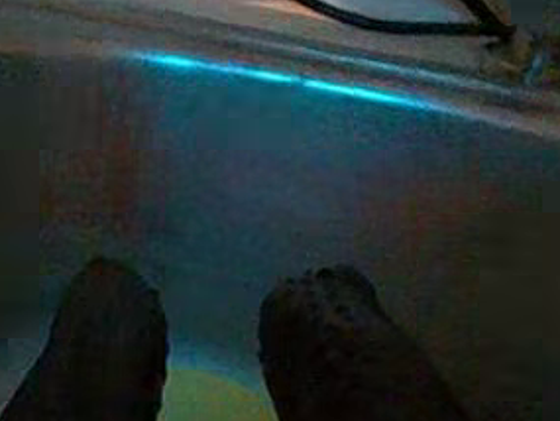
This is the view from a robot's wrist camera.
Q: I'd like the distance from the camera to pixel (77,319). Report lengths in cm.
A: 8.3cm
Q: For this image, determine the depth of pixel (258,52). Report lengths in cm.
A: 33.6cm
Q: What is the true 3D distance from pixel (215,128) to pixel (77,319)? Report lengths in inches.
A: 10.1in
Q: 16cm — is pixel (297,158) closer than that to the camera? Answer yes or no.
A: no
